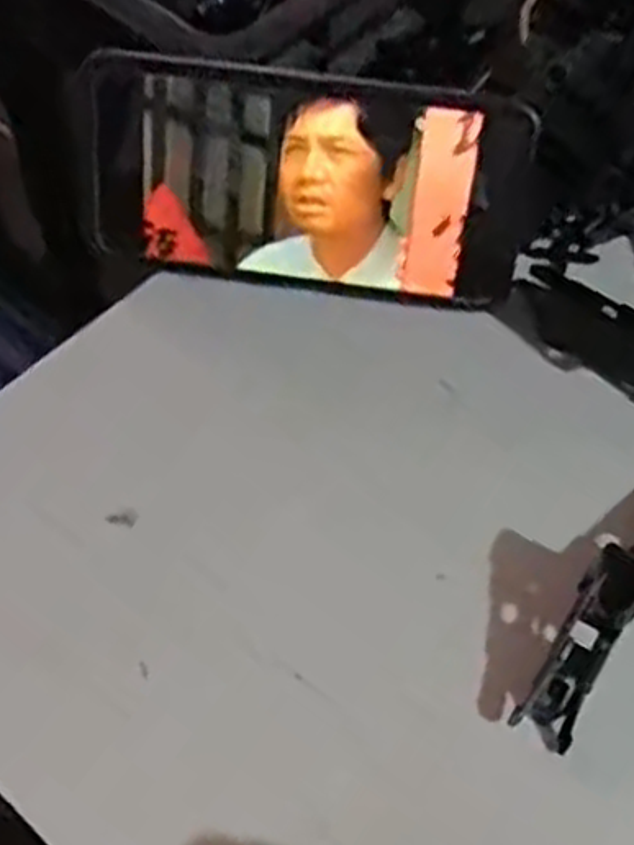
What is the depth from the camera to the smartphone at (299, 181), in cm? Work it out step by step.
Edge pixels: (84, 175), (532, 184)
Actual size across the view ~ 16.9 cm
Size in the image = sqrt((532 - 84)**2 + (184 - 175)**2) = 448 px
Focal length ~ 1100 px
Depth = focal length * actual size / size in the image = 1100 * 16.9 / 448 = 41.5 cm
